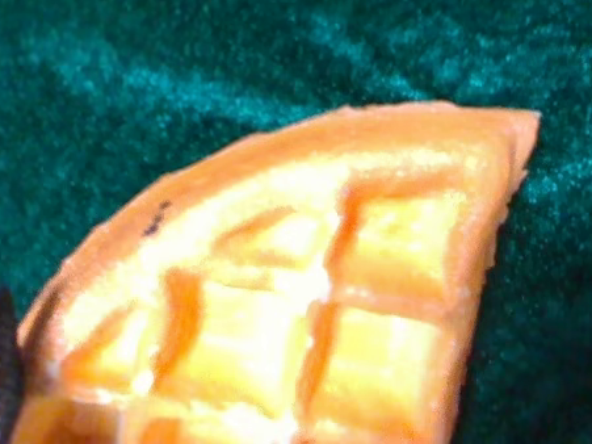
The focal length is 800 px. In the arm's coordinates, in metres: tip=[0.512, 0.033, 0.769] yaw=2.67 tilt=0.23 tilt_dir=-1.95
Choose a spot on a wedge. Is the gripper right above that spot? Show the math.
Wedge: at (309, 273)
Going straight down, the gripper lands at: (314, 329)
Error right in the picture: about -0.001 m
Error up in the picture: about 0.008 m
Picture right, in the arm's axes = (cos(yaw), sin(yaw)) = (cos(2.67), sin(2.67)) = (-0.891, 0.454)
Picture up, in the arm's axes = (-sin(yaw), cos(yaw)) = (-0.454, -0.891)
Move = error right * picture right + error up * picture up = -0.001 * (-0.891, 0.454) + 0.008 * (-0.454, -0.891) = (-0.003, -0.008) m
Target = tip + move = (0.512, 0.033) + (-0.003, -0.008) = (0.509, 0.025) m
Length of the move = sqrt((-0.003)^2 + (-0.008)^2) = 0.009 m
Lined up (within 0.02 m)? 0.009 < 0.02, so yes
